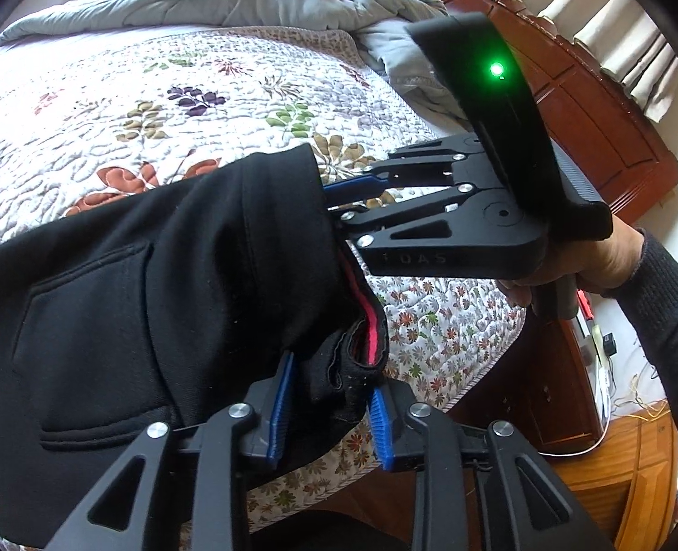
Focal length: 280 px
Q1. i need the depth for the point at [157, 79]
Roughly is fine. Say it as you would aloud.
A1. Twenty-six centimetres.

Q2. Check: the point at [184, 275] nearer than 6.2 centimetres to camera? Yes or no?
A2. No.

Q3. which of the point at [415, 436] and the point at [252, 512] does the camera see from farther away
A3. The point at [252, 512].

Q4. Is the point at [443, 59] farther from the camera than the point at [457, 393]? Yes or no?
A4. No.

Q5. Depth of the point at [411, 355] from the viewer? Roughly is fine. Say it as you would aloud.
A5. Twenty-three centimetres.

